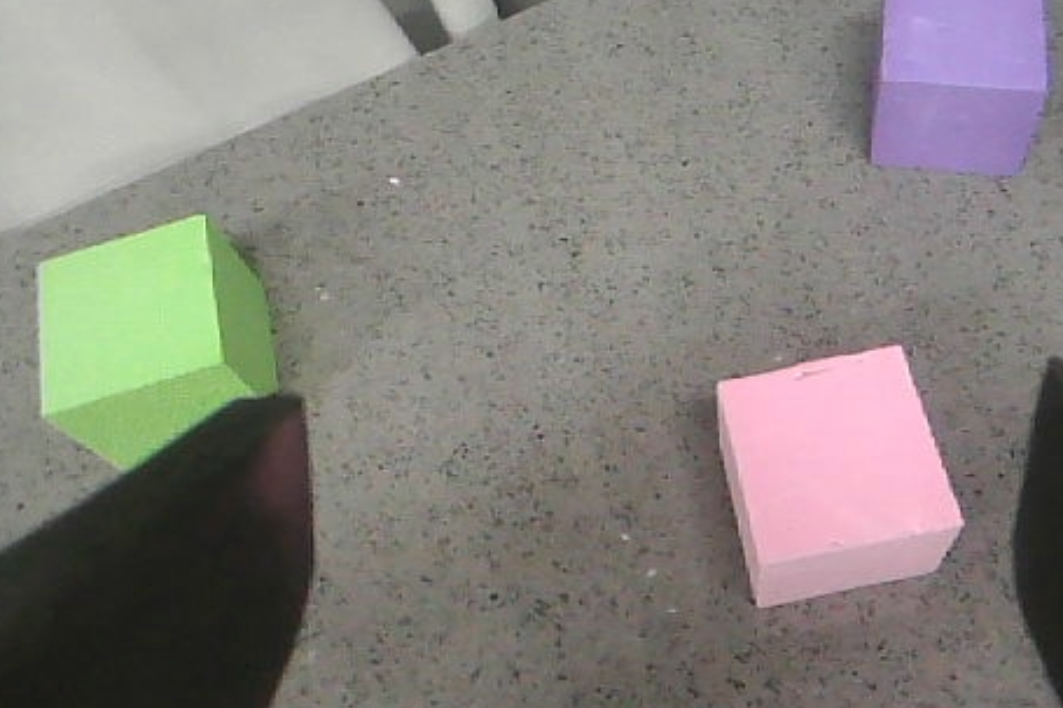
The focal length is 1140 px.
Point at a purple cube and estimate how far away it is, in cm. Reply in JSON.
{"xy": [966, 73], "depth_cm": 42.2}
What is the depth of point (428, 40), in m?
0.54
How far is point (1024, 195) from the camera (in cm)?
46.3
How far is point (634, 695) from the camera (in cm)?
37.6
